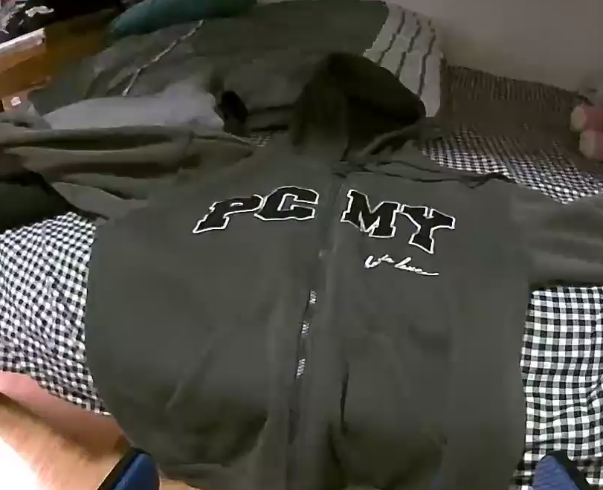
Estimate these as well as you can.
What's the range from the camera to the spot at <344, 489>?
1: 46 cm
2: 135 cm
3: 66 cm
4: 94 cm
1
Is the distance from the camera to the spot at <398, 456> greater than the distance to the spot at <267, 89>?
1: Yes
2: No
2
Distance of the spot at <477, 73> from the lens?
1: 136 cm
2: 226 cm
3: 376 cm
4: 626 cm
1
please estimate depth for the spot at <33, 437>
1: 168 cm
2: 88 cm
2
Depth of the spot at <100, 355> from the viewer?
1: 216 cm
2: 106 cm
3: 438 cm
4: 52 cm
4
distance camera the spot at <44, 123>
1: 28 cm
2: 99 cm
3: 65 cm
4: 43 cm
3
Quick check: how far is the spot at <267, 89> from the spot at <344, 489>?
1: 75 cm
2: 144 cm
1
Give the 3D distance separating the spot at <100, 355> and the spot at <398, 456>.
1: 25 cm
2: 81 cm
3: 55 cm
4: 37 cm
4
